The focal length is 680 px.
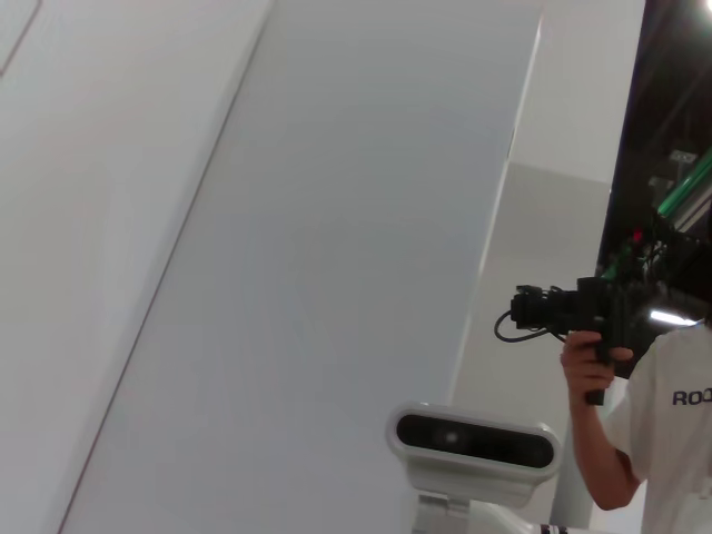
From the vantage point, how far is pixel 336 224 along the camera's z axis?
2.864 feet

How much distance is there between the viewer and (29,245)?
60.5 cm

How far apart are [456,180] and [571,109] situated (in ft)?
4.709

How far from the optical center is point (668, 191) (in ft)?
18.109

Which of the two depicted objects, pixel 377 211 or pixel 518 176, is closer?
pixel 377 211

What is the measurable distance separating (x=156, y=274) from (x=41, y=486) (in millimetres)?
269

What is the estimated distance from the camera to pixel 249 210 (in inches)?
34.86

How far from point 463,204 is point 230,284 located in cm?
31.5

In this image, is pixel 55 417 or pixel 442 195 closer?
pixel 55 417

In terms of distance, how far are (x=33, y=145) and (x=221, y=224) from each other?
1.054 feet

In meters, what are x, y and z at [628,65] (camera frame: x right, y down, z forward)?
(0.889, -0.655, 2.181)

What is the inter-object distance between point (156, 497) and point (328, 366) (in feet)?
0.803

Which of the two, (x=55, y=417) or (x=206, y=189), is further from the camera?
(x=206, y=189)

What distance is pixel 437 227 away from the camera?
2.839ft

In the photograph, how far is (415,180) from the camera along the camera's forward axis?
0.890 m

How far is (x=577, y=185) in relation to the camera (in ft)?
6.771

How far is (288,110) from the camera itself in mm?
937

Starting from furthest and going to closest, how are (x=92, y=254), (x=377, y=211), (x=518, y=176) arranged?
1. (x=518, y=176)
2. (x=377, y=211)
3. (x=92, y=254)

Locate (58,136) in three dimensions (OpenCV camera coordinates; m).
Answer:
(-0.258, -0.119, 0.607)

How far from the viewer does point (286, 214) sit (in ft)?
2.892

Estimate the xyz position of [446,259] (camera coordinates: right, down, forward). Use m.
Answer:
(0.123, -0.013, 0.850)

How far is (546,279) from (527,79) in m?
1.119

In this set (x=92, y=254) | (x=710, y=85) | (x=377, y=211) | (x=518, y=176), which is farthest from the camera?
(x=710, y=85)
